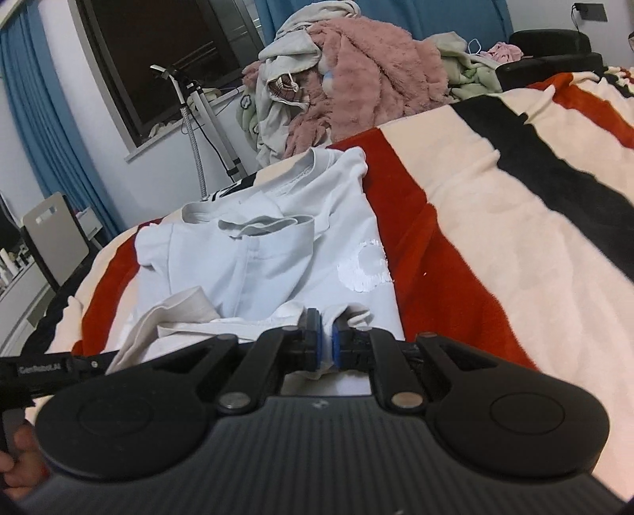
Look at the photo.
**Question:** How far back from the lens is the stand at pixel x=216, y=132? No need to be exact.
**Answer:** about 44 in

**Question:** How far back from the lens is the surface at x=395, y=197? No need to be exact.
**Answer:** about 11 in

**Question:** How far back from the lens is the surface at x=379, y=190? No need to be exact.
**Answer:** about 12 in

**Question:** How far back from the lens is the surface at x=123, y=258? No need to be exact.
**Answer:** about 17 in

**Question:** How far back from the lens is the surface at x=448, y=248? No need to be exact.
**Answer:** about 8 in

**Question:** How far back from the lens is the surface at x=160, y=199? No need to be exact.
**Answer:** about 61 in

